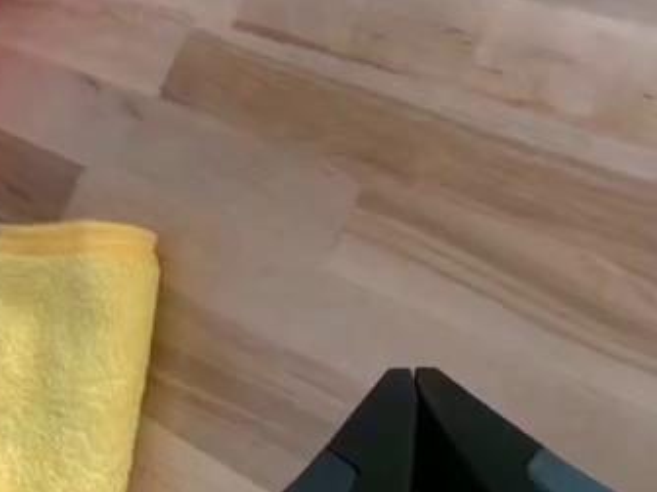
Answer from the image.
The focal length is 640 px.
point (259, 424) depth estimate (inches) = 10
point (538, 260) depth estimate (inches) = 9
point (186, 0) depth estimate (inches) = 13
